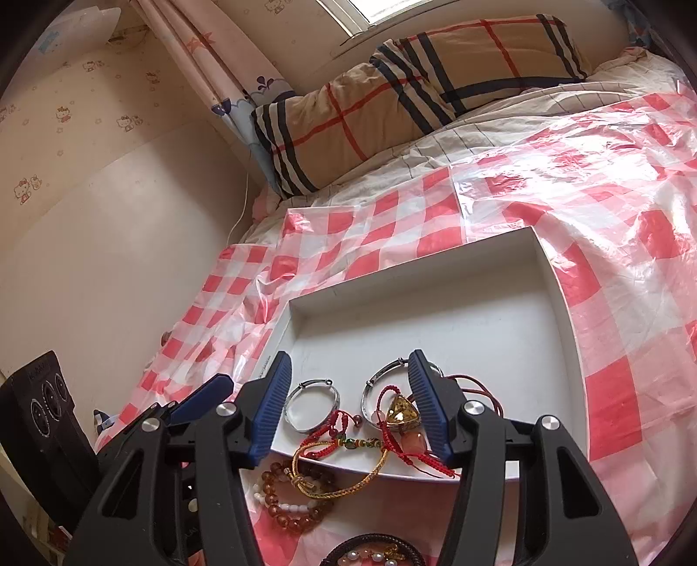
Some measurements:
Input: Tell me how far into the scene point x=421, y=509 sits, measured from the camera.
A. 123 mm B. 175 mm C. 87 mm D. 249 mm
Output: A
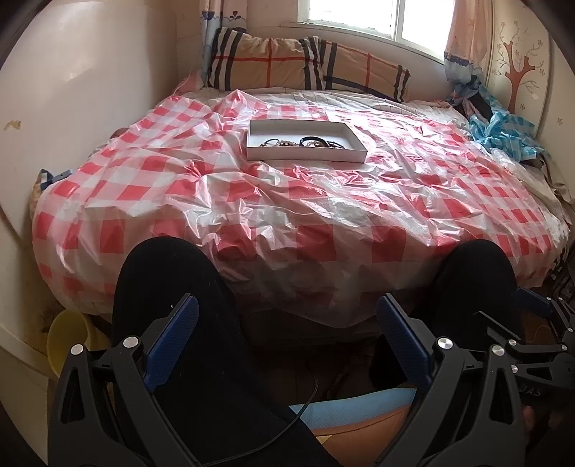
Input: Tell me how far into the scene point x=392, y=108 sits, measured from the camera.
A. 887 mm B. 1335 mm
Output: A
